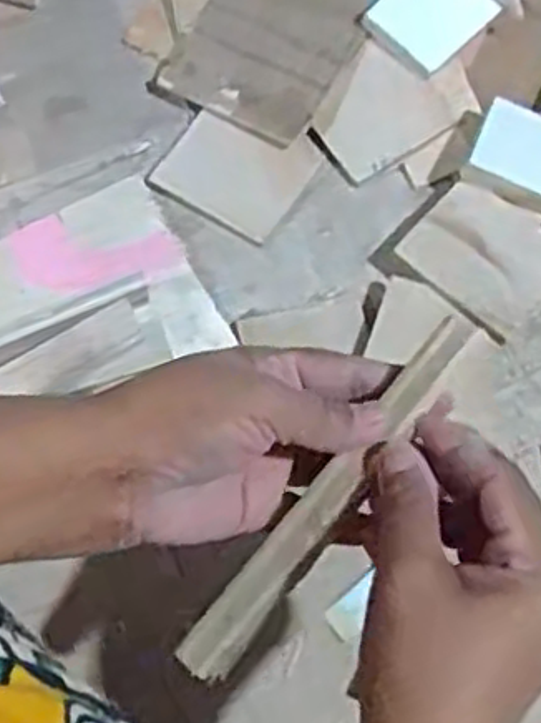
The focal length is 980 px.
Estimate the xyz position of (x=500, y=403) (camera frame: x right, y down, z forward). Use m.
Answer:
(0.130, 0.023, 0.570)

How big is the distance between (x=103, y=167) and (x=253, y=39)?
127 mm

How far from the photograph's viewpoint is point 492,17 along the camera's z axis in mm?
619

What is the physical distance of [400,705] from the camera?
12.82 inches

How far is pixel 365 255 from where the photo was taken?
59.6 centimetres

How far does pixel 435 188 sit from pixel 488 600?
1.106 feet

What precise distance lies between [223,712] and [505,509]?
234 mm

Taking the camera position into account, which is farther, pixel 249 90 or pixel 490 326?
pixel 249 90

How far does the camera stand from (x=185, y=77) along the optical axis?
0.622 metres

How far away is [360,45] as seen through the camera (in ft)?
2.035

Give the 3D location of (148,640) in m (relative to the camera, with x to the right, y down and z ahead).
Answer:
(-0.065, 0.148, 0.524)

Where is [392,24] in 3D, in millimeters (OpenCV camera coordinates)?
(77, -212, 616)

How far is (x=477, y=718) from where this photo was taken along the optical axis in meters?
0.322

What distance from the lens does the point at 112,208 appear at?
60.3 cm

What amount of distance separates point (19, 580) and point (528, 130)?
1.286 feet

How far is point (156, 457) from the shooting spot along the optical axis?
0.354 metres

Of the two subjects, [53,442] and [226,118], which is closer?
[53,442]

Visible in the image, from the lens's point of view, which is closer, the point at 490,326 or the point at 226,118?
the point at 490,326

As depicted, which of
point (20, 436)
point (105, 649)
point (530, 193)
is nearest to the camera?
point (20, 436)

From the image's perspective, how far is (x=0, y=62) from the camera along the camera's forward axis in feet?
2.130

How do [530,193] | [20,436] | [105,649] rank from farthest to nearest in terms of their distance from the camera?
[530,193] > [105,649] > [20,436]

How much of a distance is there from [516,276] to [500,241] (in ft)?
0.079

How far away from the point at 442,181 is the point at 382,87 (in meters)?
0.071
